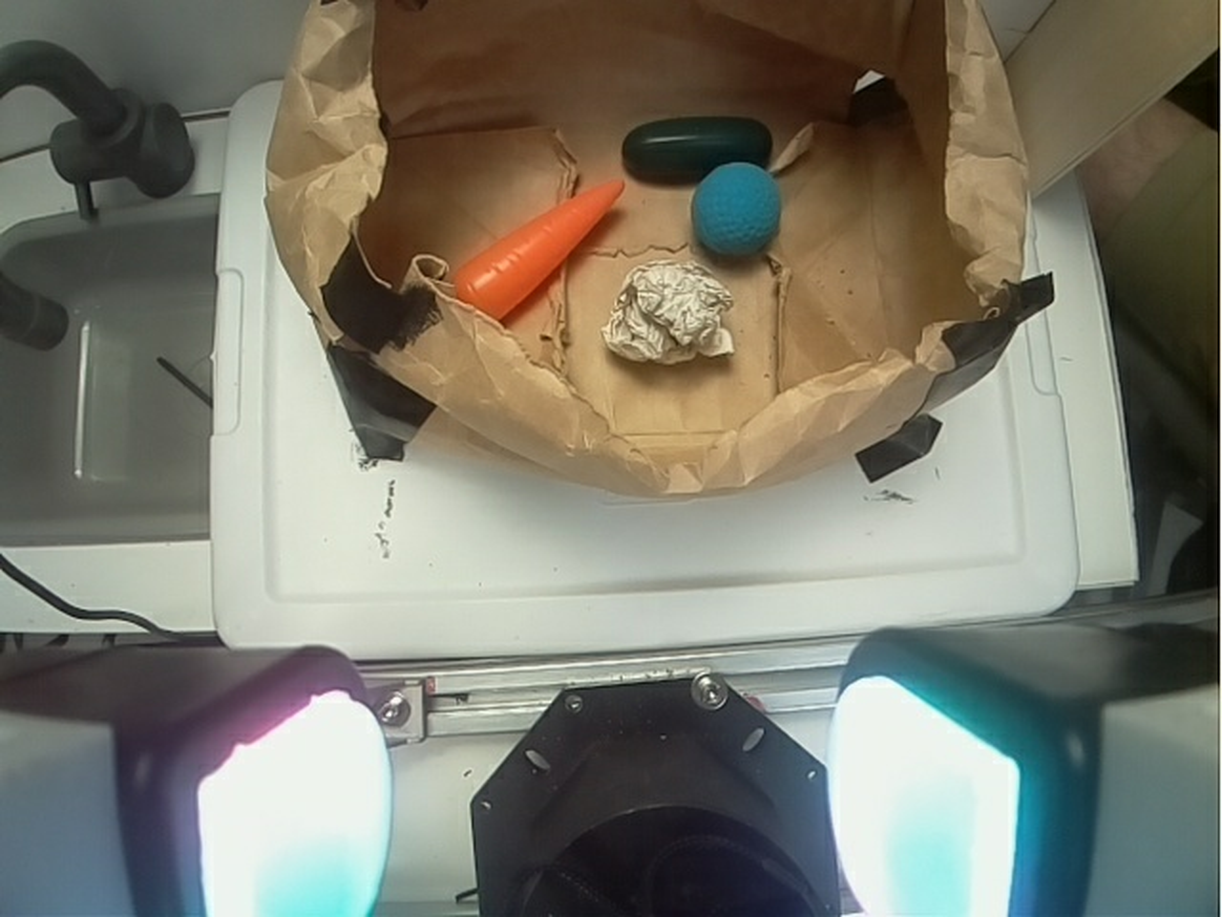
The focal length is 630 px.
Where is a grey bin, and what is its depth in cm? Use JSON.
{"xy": [96, 381], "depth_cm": 37.2}
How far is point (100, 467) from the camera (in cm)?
36.6
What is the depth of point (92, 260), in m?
0.348
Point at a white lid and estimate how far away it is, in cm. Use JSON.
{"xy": [632, 554], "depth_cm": 28.0}
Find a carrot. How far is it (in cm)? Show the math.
Position in the image: (539, 253)
Opposite edges: (526, 224), (562, 264)
Apparent size = √((562 − 526)² + (264 − 224)²) = 54 px
Actual size ≈ 2.3 cm
Distance = focal length × actual size / apparent size = 630 × 2.3 / 54 = 26.8 cm
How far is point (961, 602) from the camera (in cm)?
27.6
